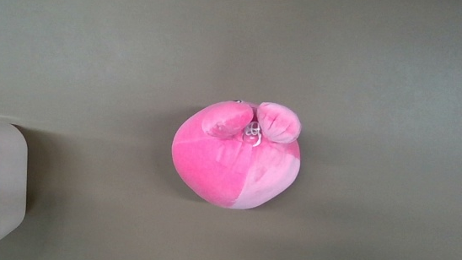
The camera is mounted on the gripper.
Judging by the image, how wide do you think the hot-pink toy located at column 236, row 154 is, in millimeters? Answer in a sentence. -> The true width of the hot-pink toy located at column 236, row 154 is 178 mm.
